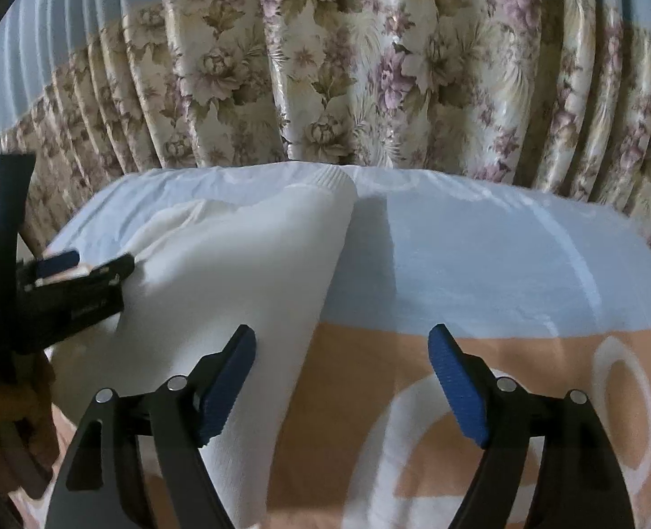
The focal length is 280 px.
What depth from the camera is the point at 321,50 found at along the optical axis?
42.6 centimetres

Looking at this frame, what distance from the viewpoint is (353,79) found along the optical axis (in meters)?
0.478

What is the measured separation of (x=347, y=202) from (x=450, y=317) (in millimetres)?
143

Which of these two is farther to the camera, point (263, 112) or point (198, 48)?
point (263, 112)

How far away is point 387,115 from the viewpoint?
0.426m

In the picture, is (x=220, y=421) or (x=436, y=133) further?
(x=436, y=133)

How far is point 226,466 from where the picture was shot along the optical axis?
0.298 feet

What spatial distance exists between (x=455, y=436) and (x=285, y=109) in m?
0.579

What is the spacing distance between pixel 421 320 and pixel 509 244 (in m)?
0.136

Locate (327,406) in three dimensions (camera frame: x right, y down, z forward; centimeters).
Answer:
(0.0, 8.9, 15.7)

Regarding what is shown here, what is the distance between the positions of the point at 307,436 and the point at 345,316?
91mm

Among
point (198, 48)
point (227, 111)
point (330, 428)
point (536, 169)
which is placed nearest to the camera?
point (330, 428)

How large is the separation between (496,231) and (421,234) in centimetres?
8.7

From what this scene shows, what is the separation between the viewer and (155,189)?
372mm

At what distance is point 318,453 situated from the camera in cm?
13.6

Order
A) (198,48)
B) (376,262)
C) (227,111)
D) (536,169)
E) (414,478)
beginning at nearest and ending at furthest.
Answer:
1. (414,478)
2. (376,262)
3. (198,48)
4. (536,169)
5. (227,111)

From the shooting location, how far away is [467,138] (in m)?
0.470

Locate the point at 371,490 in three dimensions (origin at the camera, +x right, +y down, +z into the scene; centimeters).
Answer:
(2.3, 12.5, 11.4)

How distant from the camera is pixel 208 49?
404 millimetres

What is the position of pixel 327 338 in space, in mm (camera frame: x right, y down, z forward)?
(1, 52, 191)

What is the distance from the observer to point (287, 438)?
0.470 ft

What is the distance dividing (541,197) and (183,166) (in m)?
0.812

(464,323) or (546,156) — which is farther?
(546,156)
